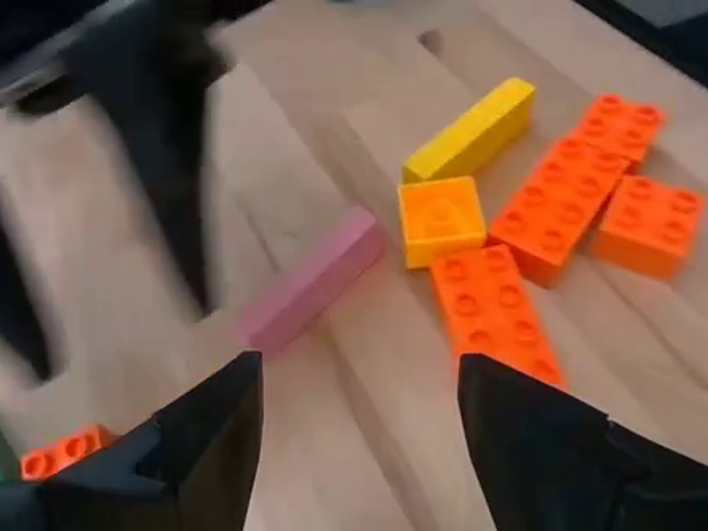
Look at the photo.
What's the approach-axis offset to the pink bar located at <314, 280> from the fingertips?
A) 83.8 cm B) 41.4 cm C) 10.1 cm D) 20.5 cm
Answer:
C
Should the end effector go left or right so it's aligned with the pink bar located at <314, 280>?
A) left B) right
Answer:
A
